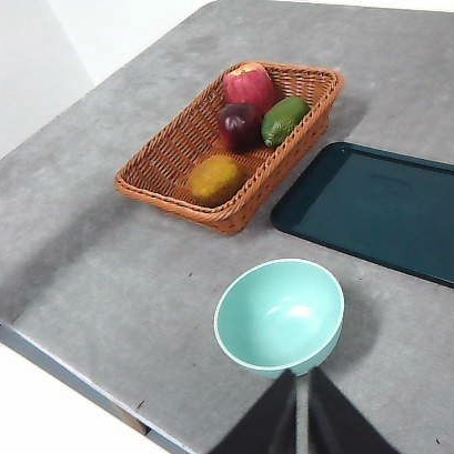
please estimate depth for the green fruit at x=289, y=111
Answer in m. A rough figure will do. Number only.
0.64
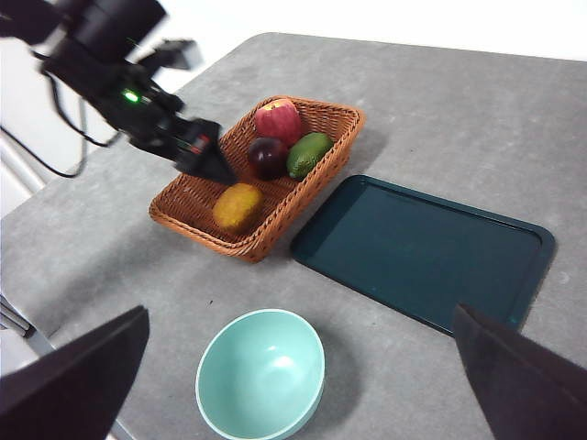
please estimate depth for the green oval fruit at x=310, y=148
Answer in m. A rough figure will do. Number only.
0.57
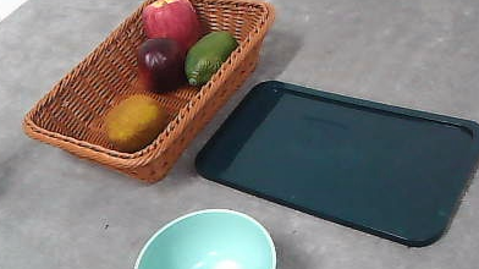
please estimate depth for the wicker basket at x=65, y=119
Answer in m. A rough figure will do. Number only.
0.66
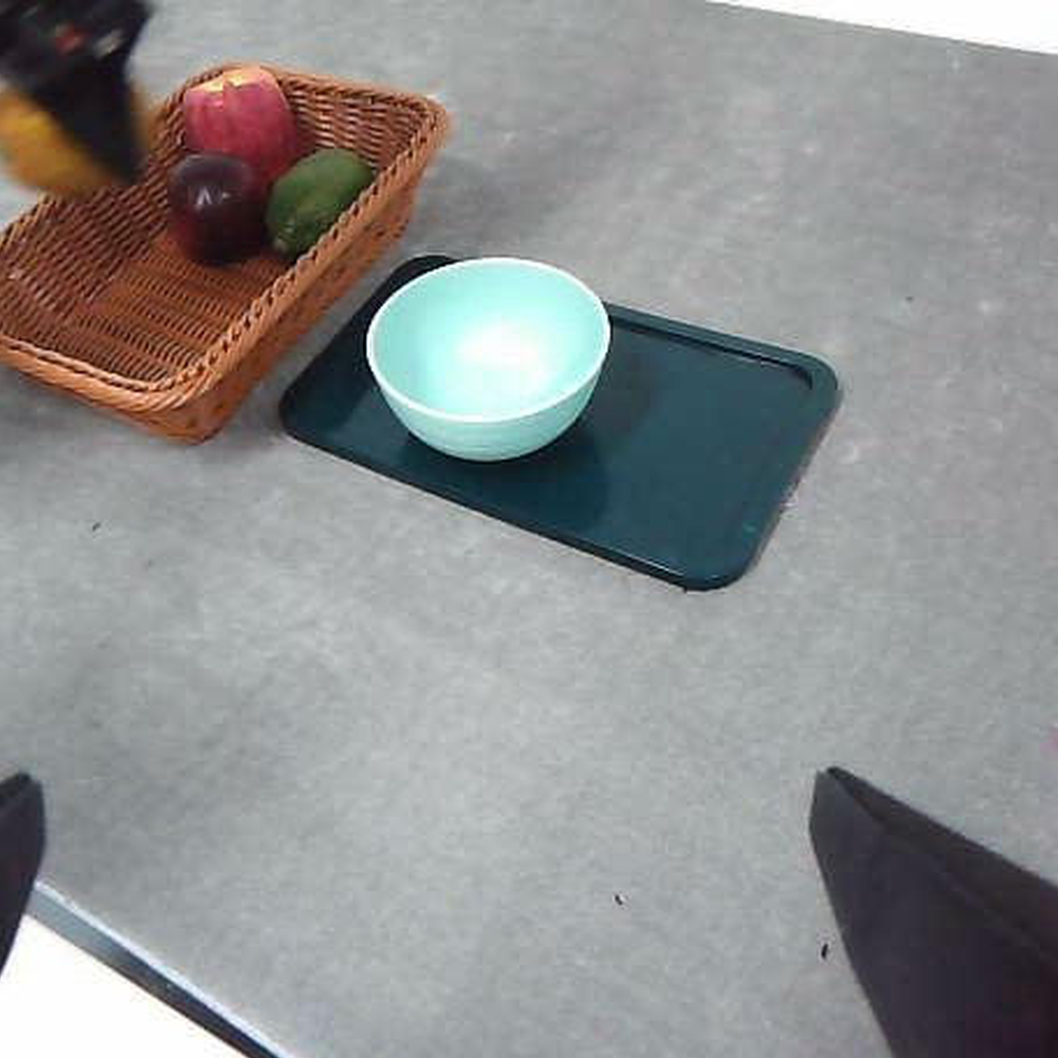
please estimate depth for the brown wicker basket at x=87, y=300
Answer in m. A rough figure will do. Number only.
0.65
